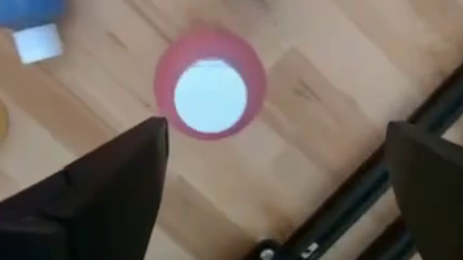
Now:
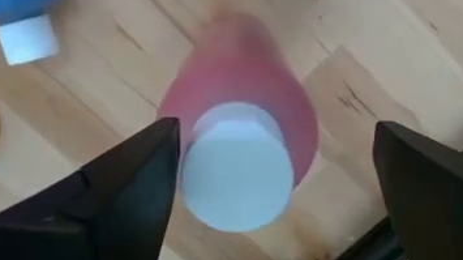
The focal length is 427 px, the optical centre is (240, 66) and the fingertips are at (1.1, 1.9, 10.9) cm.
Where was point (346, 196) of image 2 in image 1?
[304, 174]
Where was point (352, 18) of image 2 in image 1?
[301, 24]
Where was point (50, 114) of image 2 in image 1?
[52, 110]
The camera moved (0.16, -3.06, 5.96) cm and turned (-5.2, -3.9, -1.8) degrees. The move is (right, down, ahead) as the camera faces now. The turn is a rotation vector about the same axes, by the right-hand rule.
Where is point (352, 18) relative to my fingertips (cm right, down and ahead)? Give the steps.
In image 1: (301, 24)
Lens distortion: small
Without the rotation = (301, 24) rotated by (5.2, 3.9, 1.8) degrees = (334, -14)
Parallax in y = -14 - 18 = -32 px
Pixels from centre = -14 - 66 = -80 px
Depth = (focal length * move down - pixels from centre * move ahead) / parallax = (427 * (-3.06) - (-80) * 5.96) / (-32) = (-1306.62 - (-476.8)) / (-32) = -829.82 / (-32) = 25.9 cm
Right of the camera = (x - centre x) * depth / focal length = (352 - 240) * 25.9 / 427 = 6.8 cm
Down from the camera = (y - centre y) * depth / focal length = (18 - 66) * 25.9 / 427 = -2.9 cm
Offset = (right, down, depth) - fingertips = (6.8, -2.9, 25.9) - (1.1, 1.9, 10.9) = (5.7, -4.8, 15.0) cm
Is that point where the fingertips would close? no
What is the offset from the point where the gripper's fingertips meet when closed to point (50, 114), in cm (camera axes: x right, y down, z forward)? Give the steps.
In image 1: (52, 110)
Lens distortion: small
Without the rotation = (52, 110) rotated by (5.2, 3.9, 1.8) degrees = (86, 65)
Parallax in y = 65 - 114 = -49 px
Pixels from centre = 65 - 66 = -1 px
Depth = (focal length * move down - pixels from centre * move ahead) / parallax = (427 * (-3.06) - (-1) * 5.96) / (-49) = (-1306.62 - (-5.96)) / (-49) = -1300.66 / (-49) = 26.5 cm
Right of the camera = (x - centre x) * depth / focal length = (50 - 240) * 26.5 / 427 = -11.8 cm
Down from the camera = (y - centre y) * depth / focal length = (114 - 66) * 26.5 / 427 = 3.0 cm
Offset = (right, down, depth) - fingertips = (-11.8, 3.0, 26.5) - (1.1, 1.9, 10.9) = (-12.9, 1.1, 15.6) cm
Is that point where the fingertips would close? no
